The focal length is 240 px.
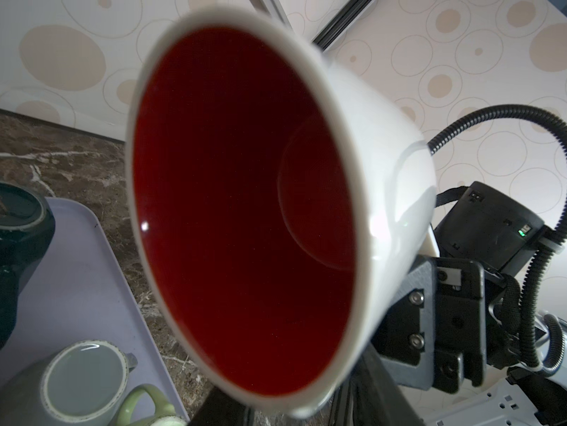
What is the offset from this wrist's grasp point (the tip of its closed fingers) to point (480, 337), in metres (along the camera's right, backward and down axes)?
(0.103, -0.030, 0.014)

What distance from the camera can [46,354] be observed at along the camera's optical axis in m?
0.256

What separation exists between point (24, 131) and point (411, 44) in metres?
0.840

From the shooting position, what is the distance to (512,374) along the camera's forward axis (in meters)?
0.332

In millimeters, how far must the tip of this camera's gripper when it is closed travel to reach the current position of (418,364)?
74

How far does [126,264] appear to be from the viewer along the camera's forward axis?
1.253 feet

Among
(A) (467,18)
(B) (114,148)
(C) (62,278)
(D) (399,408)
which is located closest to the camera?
(D) (399,408)

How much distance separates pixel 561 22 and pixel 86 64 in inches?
39.58

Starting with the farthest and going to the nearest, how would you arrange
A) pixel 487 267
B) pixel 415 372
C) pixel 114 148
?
1. pixel 114 148
2. pixel 487 267
3. pixel 415 372

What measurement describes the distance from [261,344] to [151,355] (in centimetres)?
33.1

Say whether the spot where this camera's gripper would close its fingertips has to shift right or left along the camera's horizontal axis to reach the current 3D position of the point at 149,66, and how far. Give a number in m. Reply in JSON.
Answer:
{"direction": "left", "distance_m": 0.037}

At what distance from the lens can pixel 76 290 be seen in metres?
0.309

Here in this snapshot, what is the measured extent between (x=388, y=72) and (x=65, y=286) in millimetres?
792

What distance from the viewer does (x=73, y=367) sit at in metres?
0.184

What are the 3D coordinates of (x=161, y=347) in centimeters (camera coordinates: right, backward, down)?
(-16.7, -34.4, 17.3)

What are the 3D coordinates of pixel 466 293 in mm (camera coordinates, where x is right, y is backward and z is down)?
(108, -131, 44)

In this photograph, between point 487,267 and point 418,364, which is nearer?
point 418,364

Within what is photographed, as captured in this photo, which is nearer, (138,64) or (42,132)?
(42,132)

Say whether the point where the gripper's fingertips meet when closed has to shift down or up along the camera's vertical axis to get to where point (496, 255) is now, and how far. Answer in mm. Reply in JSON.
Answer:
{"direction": "up", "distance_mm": 20}

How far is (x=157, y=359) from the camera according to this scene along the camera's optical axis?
32.0 cm

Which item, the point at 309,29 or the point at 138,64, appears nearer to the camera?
the point at 138,64

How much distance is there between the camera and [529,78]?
530 mm

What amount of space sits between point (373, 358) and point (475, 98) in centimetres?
75.3

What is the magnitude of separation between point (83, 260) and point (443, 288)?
0.412m

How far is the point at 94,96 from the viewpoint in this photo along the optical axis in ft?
1.588

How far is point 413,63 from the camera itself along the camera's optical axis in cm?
62.5

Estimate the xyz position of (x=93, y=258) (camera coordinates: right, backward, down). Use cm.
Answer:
(-25.9, -34.8, 5.8)
